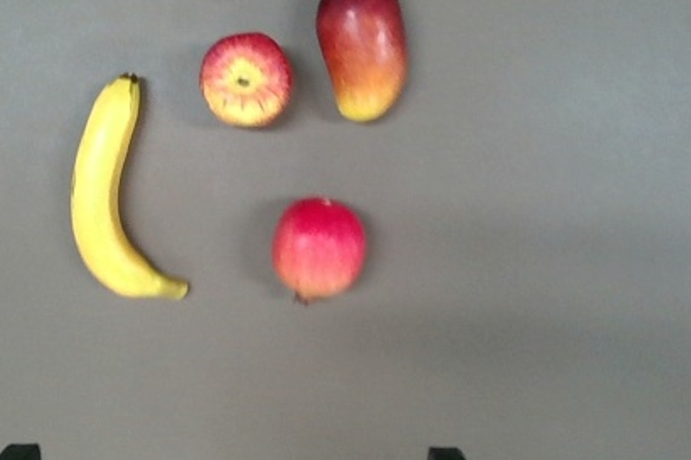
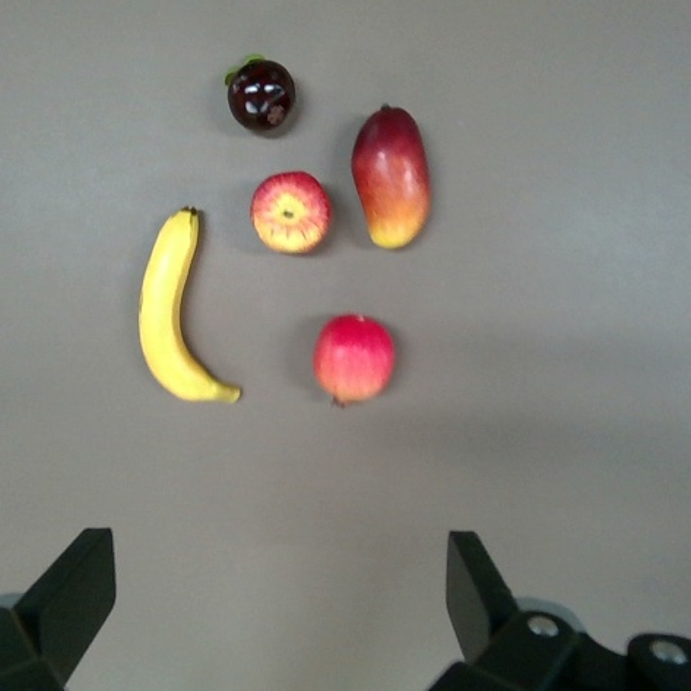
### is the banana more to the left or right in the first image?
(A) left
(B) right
(A)

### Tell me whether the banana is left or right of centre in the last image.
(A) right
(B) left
(B)

